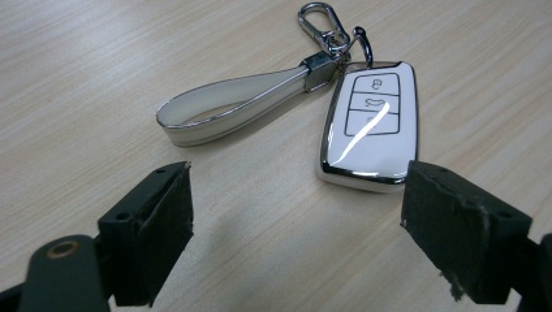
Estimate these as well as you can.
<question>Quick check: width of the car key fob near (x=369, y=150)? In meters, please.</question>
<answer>Roughly 0.038 m.</answer>
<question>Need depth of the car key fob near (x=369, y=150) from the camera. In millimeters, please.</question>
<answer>Somewhere near 116 mm.</answer>
